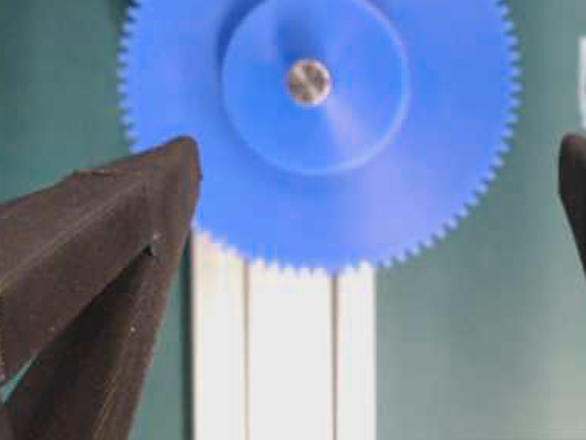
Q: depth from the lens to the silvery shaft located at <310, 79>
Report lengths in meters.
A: Approx. 0.28 meters.
